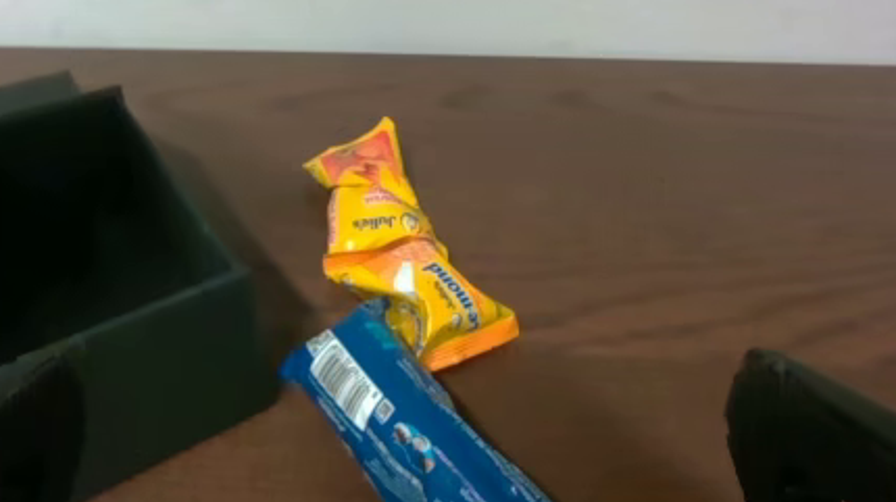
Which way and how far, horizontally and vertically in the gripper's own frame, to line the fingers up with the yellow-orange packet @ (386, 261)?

You'd move 0.006 meters left and 0.106 meters down.

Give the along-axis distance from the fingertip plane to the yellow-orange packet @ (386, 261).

The yellow-orange packet @ (386, 261): 0.197 meters.

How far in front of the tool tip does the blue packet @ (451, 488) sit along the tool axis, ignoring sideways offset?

Looks like 0.082 meters.

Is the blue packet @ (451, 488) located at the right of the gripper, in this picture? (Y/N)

Y

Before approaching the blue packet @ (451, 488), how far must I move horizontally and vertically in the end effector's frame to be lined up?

The gripper should go 0.017 meters right and 0.117 meters down.

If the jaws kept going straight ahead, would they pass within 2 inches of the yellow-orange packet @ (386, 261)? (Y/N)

N

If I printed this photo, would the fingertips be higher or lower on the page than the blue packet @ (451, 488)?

The fingertips are higher in the photo.

